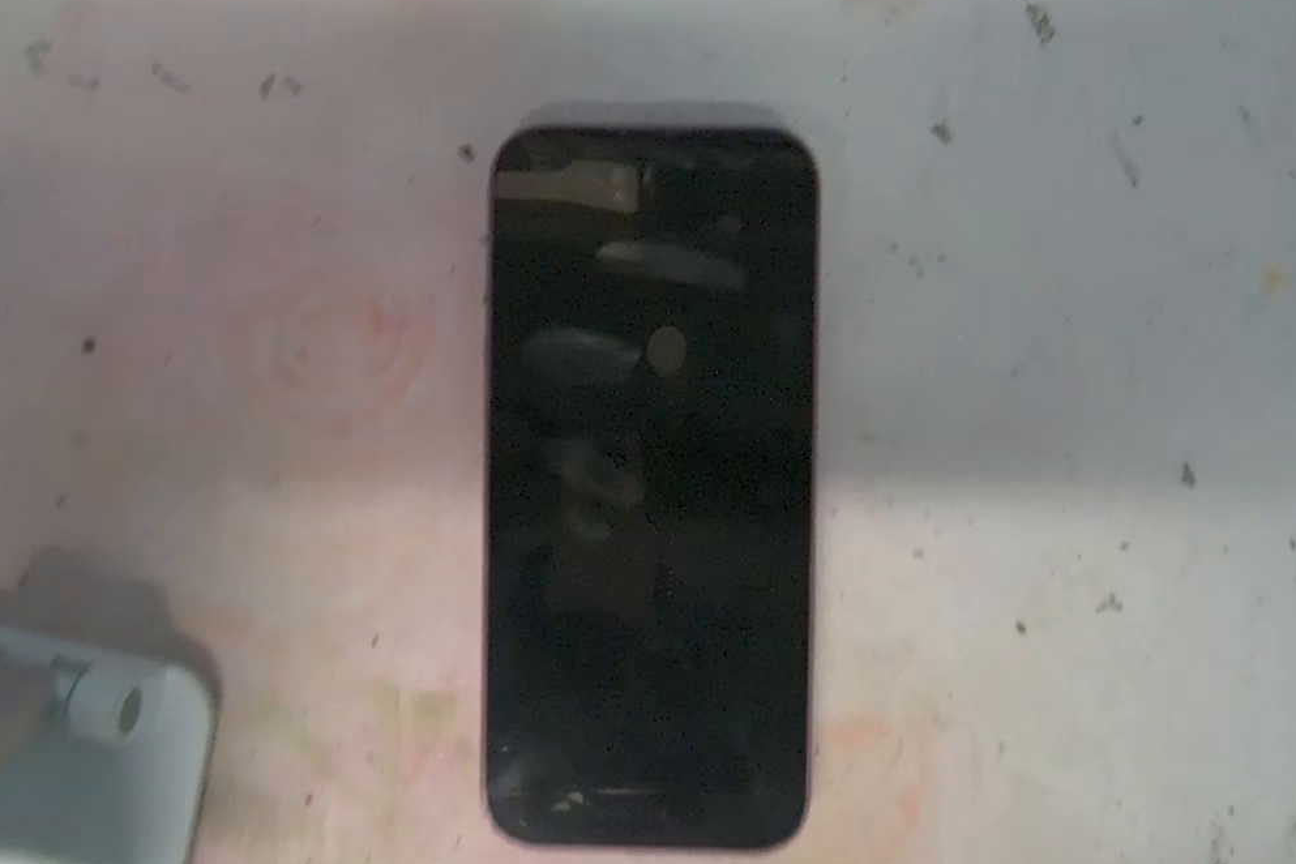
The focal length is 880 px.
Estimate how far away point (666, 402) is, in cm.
19.0
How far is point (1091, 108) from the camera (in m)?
0.200
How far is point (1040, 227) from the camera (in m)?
0.199
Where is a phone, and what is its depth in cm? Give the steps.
Pixel: (650, 480)
Edge pixels: (487, 485), (813, 489)
Apparent size = √((813 - 487)² + (489 - 485)²) = 326 px
Actual size ≈ 7.0 cm
Distance from the camera = focal length · actual size / apparent size = 880 · 7.0 / 326 = 18.9 cm
